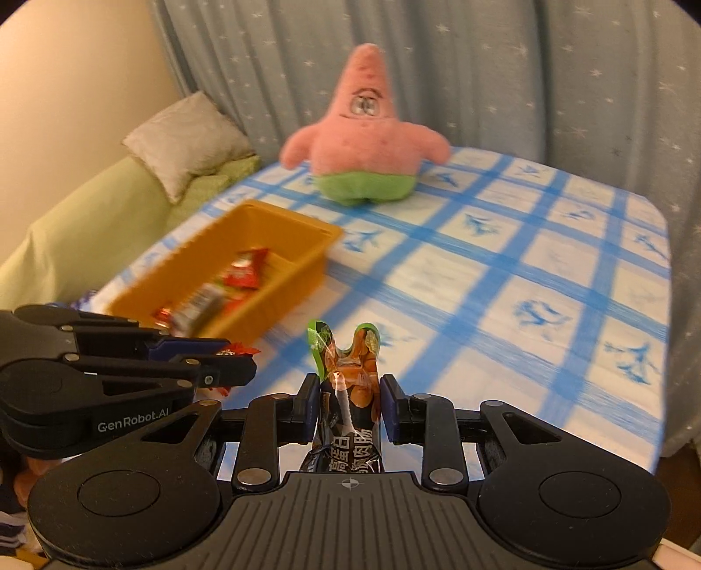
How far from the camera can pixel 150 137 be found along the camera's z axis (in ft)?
3.320

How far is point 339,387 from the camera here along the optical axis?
13.1cm

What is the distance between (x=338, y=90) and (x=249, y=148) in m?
0.961

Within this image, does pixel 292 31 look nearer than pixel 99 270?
Yes

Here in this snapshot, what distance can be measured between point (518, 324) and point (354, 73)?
0.387 metres

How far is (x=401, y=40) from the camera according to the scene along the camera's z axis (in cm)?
54.7

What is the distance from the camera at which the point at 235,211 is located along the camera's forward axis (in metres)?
0.441

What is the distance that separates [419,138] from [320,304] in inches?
10.83

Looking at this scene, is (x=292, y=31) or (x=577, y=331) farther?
(x=292, y=31)

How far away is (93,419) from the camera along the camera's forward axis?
84mm

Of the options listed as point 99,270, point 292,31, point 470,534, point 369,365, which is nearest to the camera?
point 470,534

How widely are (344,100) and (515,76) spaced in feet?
1.020

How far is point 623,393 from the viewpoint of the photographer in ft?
0.652

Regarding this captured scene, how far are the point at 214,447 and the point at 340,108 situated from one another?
456 millimetres

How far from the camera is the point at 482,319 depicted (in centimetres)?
29.5

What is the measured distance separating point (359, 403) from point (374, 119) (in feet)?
1.310

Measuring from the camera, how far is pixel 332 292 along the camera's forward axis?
36.9 cm

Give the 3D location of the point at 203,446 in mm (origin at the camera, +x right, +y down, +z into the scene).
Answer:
(-35, 34, 68)

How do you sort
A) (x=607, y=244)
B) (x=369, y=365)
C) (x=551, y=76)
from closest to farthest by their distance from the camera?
(x=369, y=365) → (x=607, y=244) → (x=551, y=76)

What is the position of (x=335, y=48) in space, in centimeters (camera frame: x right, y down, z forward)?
(-3.7, -65.0, 64.8)

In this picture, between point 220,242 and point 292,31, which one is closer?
point 220,242

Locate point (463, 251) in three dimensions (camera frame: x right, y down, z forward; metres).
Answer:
(0.134, -0.062, 0.367)

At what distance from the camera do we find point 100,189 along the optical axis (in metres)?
0.992
